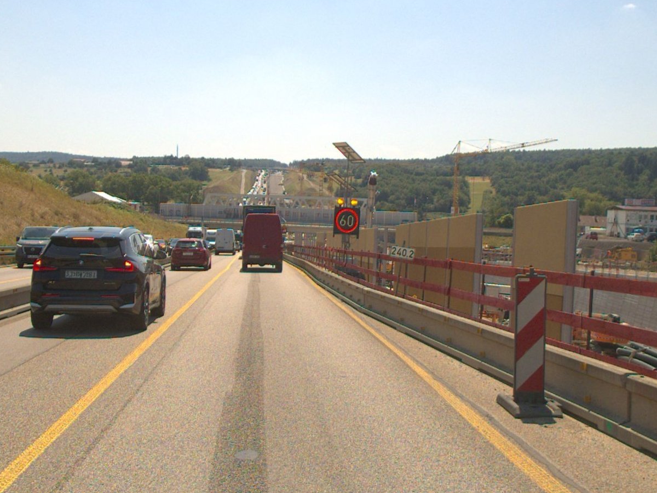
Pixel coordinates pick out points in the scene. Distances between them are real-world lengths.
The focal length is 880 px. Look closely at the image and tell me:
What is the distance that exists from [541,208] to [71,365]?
18.8 m

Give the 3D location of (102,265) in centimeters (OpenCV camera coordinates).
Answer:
(-334, 27, 1291)

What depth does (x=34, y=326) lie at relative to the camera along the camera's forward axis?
518 inches

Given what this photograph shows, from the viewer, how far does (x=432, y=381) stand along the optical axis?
9809 mm

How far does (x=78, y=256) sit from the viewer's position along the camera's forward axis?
42.4ft

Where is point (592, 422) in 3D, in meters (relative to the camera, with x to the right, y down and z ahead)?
(2.27, 1.45, 7.79)

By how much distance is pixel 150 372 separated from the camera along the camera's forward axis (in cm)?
983

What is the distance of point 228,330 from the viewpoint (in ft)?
48.0

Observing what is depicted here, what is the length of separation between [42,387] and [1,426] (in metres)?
1.95

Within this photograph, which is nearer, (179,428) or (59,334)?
(179,428)

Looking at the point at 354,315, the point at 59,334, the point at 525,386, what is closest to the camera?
the point at 525,386

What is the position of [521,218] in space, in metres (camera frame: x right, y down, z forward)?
(6.08, -0.84, 28.35)

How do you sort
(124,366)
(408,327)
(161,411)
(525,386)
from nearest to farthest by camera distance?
(161,411) < (525,386) < (124,366) < (408,327)

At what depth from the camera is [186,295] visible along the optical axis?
75.8ft

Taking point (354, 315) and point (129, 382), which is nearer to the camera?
point (129, 382)

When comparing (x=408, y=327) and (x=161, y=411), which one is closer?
(x=161, y=411)

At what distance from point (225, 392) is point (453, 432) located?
2482 millimetres

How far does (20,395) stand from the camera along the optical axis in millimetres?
8318

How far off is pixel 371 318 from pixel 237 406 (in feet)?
30.8

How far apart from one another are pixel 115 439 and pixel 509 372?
4.82 metres

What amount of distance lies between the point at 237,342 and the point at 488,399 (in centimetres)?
519

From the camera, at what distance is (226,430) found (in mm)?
7088

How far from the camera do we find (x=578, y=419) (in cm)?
787
